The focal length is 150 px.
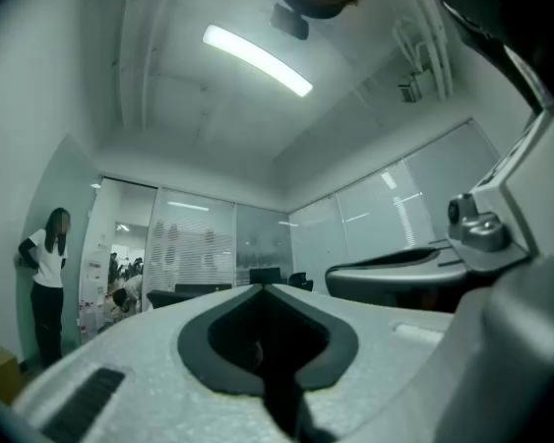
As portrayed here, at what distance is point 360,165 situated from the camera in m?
2.062

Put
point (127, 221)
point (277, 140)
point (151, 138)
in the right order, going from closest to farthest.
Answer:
point (127, 221), point (151, 138), point (277, 140)

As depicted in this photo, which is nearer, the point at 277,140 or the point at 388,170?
the point at 388,170

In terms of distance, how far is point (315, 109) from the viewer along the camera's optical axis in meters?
2.169

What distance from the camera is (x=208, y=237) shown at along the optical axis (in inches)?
84.90

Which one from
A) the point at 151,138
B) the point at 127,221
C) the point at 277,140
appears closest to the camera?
the point at 127,221

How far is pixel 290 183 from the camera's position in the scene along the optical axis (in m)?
3.125

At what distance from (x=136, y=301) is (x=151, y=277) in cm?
44.3

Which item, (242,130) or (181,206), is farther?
(242,130)

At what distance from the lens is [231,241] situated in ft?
7.797

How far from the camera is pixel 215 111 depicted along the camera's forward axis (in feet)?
6.071

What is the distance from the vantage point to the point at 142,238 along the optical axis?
1.602 metres

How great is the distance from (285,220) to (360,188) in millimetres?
1596

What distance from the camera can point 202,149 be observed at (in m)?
2.334

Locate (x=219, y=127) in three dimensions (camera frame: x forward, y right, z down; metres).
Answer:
(2.263, -1.007, -1.699)

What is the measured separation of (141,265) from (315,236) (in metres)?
2.816

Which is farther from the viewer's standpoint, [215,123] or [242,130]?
[242,130]

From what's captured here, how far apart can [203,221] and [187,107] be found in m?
1.874

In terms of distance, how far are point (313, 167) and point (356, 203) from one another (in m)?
1.061

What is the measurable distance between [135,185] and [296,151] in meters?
3.054

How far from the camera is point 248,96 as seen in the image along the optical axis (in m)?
1.829

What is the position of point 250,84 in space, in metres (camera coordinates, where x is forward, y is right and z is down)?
(1.638, -0.345, -1.992)

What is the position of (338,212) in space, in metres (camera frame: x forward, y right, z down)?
(2.392, 1.013, -0.149)
